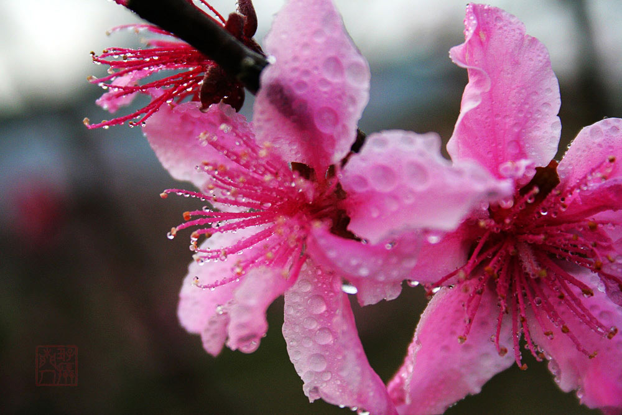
In reality, the pink petal at <504, 94> is 9mm wide.
The pink petal at <504, 94> sits 54mm from the camera.
